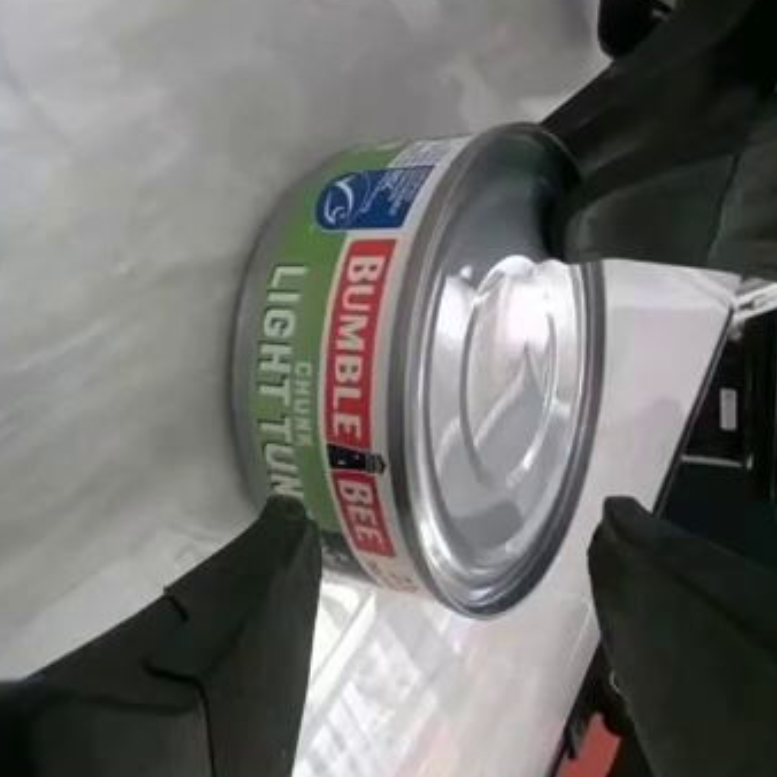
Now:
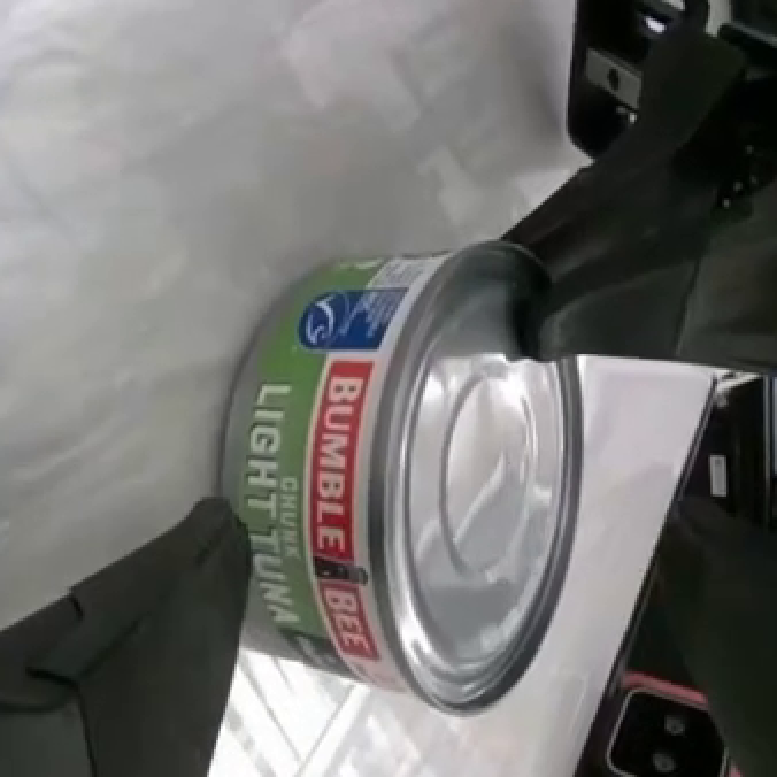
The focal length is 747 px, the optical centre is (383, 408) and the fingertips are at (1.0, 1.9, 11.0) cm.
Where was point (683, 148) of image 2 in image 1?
[724, 39]
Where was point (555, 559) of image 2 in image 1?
[573, 468]
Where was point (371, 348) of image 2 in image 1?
[393, 226]
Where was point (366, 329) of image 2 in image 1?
[388, 208]
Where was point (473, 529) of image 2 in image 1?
[494, 432]
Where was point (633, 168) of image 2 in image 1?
[668, 61]
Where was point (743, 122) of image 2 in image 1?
out of view
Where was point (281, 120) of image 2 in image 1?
[293, 1]
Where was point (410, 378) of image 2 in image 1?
[433, 264]
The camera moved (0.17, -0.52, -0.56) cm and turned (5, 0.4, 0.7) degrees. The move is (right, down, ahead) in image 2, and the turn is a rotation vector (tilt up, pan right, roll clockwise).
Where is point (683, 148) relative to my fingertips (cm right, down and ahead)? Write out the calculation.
In image 1: (724, 39)
Lens distortion: small
Corrected for the turn = (724, 39) rotated by (-5, -0.4, -0.7) degrees = (701, 114)
Shift in y = 114 - 148 = -34 px
Pixels from centre = 114 - 408 = -294 px
Depth = (focal length · move down - pixels from centre · move ahead) / shift = (747 · (-0.52) - (-294) · (-0.56)) / (-34) = (-388.44 - 164.64) / (-34) = -553.08 / (-34) = 16.3 cm
Right of the camera = (x - centre x) · depth / focal length = (683 - 383) · 16.3 / 747 = 6.5 cm
Down from the camera = (y - centre y) · depth / focal length = (148 - 408) · 16.3 / 747 = -5.7 cm
Offset = (right, down, depth) - fingertips = (6.5, -5.7, 16.3) - (1.0, 1.9, 11.0) = (5.5, -7.6, 5.3) cm
Would the fingertips close on that exact spot? no
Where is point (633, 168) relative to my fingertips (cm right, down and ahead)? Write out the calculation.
In image 1: (668, 61)
Lens distortion: small, but the parallax is too slight for a reliable depth
Depth ≈ 15.6 cm
Right of the camera = (x - centre x) · depth / focal length = (633 - 383) · 15.6 / 747 = 5.2 cm
Down from the camera = (y - centre y) · depth / focal length = (168 - 408) · 15.6 / 747 = -5.0 cm
Offset = (right, down, depth) - fingertips = (5.2, -5.0, 15.6) - (1.0, 1.9, 11.0) = (4.2, -6.9, 4.6) cm
Would the fingertips close on that exact spot? no
